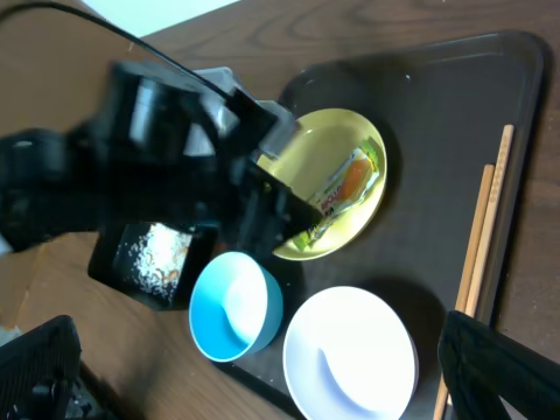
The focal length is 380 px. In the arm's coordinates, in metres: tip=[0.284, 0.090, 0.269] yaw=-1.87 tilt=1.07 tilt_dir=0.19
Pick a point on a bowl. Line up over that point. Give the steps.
Bowl: pixel (236, 313)
Where the gripper would land: (489, 377)
Error right in the picture ≈ -0.255 m
Error up in the picture ≈ 0.076 m
Picture right, in the arm's axes = (cos(yaw), sin(yaw)) = (cos(-1.87), sin(-1.87)) = (-0.295, -0.956)
Picture up, in the arm's axes = (-sin(yaw), cos(yaw)) = (0.956, -0.295)
Move = error right × picture right + error up × picture up = -0.255 × (-0.295, -0.956) + 0.076 × (0.956, -0.295) = (0.148, 0.221) m
Target = tip + move = (0.284, 0.090) + (0.148, 0.221) = (0.432, 0.311) m
Length of the move = √(0.148² + 0.221²) = 0.266 m
Lined up before moving (within 0.02 m)? 0.266 ≥ 0.02, so no
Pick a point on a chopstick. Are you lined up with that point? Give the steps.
Chopstick: pixel (490, 191)
Where the gripper would land: (489, 377)
Error right in the picture ≈ 0.035 m
Error up in the picture ≈ 0.143 m
Picture right, in the arm's axes = (cos(yaw), sin(yaw)) = (cos(-1.87), sin(-1.87)) = (-0.295, -0.956)
Picture up, in the arm's axes = (-sin(yaw), cos(yaw)) = (0.956, -0.295)
Move = error right × picture right + error up × picture up = 0.035 × (-0.295, -0.956) + 0.143 × (0.956, -0.295) = (0.126, -0.076) m
Target = tip + move = (0.284, 0.090) + (0.126, -0.076) = (0.410, 0.014) m
Length of the move = √(0.126² + (-0.076)²) = 0.147 m
Lined up (within 0.02 m)? 0.147 ≥ 0.02, so no
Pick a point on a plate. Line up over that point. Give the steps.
Plate: pixel (331, 132)
Where the gripper would land: (489, 377)
Error right in the picture ≈ -0.102 m
Error up in the picture ≈ 0.268 m
Picture right, in the arm's axes = (cos(yaw), sin(yaw)) = (cos(-1.87), sin(-1.87)) = (-0.295, -0.956)
Picture up, in the arm's axes = (-sin(yaw), cos(yaw)) = (0.956, -0.295)
Move = error right × picture right + error up × picture up = -0.102 × (-0.295, -0.956) + 0.268 × (0.956, -0.295) = (0.286, 0.018) m
Target = tip + move = (0.284, 0.090) + (0.286, 0.018) = (0.570, 0.108) m
Length of the move = √(0.286² + 0.018²) = 0.287 m
Lined up before moving (within 0.02 m)? 0.287 ≥ 0.02, so no
